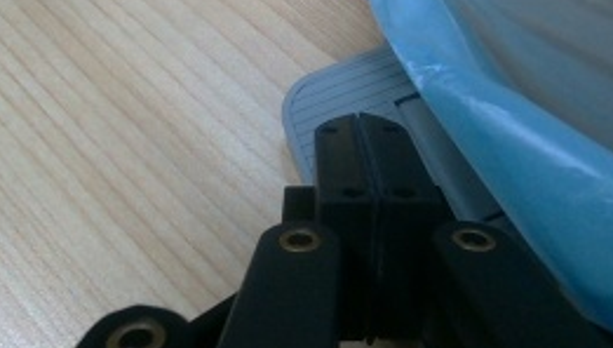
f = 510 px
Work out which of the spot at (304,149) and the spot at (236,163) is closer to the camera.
The spot at (304,149)

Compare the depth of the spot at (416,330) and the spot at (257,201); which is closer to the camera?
The spot at (416,330)

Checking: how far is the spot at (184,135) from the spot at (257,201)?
0.03 meters

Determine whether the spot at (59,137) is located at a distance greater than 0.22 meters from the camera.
No

